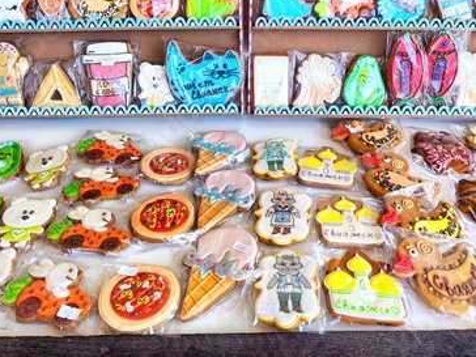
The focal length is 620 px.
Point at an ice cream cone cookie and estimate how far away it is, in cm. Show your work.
Location: (217, 268)
Edge pixels: (182, 321), (243, 230)
Size in pixels = sqrt((243 - 182)^2 + (321 - 230)^2) = 110 px
Real size ≈ 12.8 cm
Distance = focal length * real size / size in pixels = 620 * 12.8 / 110 = 72.1 cm
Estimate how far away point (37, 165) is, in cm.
89.4
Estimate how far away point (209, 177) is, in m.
0.857
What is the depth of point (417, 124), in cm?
100.2
